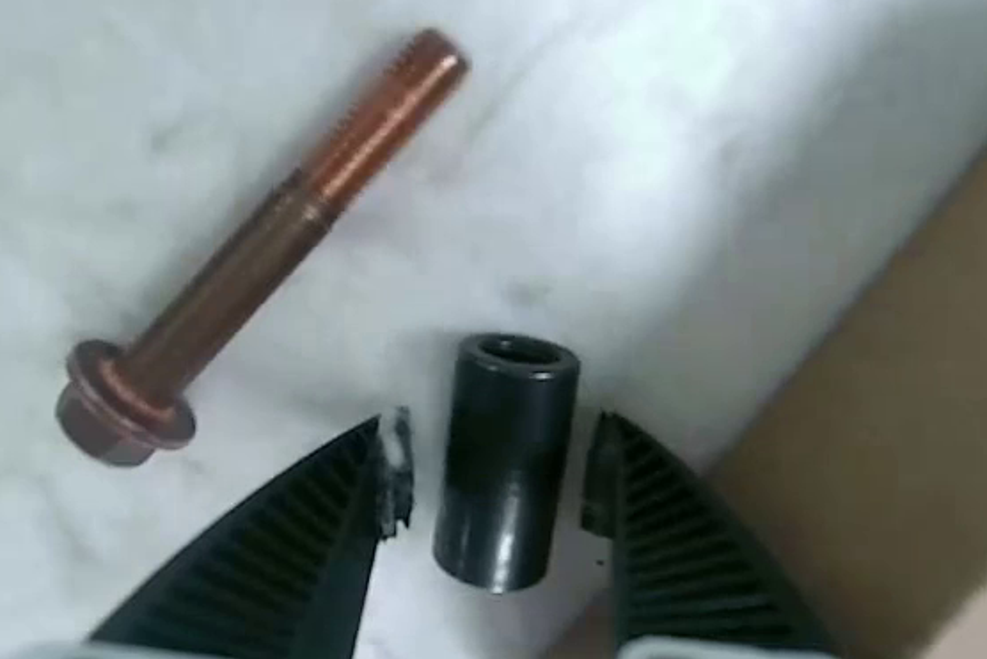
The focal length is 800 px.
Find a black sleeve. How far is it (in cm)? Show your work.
Location: (506, 466)
Opposite edges: (488, 590), (521, 336)
Span in pixels = sqrt((521 - 488)^2 + (590 - 336)^2) = 256 px
Physical span ≈ 3.8 cm
Distance from the camera = focal length * physical span / span in pixels = 800 * 3.8 / 256 = 11.9 cm
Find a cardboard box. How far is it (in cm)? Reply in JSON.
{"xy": [870, 466], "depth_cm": 10.0}
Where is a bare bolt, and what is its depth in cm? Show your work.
Location: (258, 251)
Opposite edges: (76, 444), (406, 143)
Span in pixels = sqrt((406 - 76)^2 + (444 - 143)^2) = 447 px
Physical span ≈ 6.1 cm
Distance from the camera = focal length * physical span / span in pixels = 800 * 6.1 / 447 = 10.9 cm
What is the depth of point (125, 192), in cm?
11.5
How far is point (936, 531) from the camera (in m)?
0.086
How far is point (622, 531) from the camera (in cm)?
9.9
